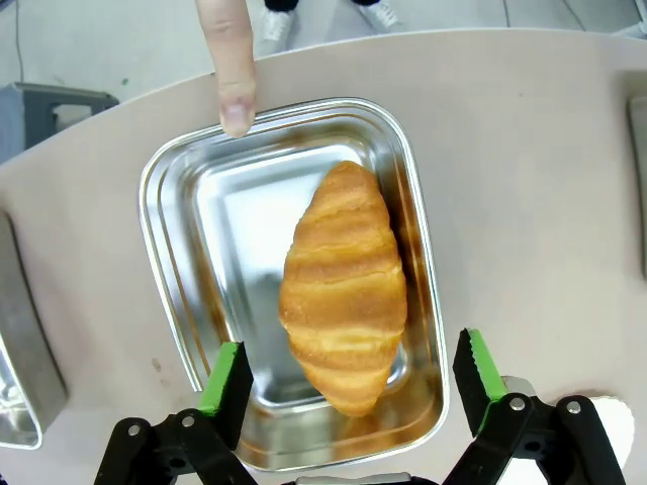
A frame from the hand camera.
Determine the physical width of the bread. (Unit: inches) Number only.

2.5

